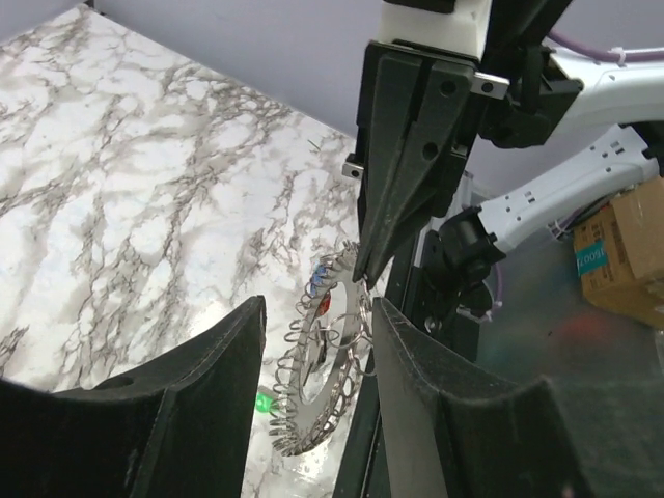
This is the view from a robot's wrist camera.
Q: Straight-line distance, the surface at (617,167) to the surface at (573,161)? Round it.
A: I get 0.05 metres.
Q: How far does the surface at (501,300) sit from the surface at (196,241)? Round it.
A: It's about 0.50 metres.
Q: Compared to the surface at (429,149), how much farther from the lens is the surface at (573,161)? Round it.
A: Around 0.27 metres deeper.
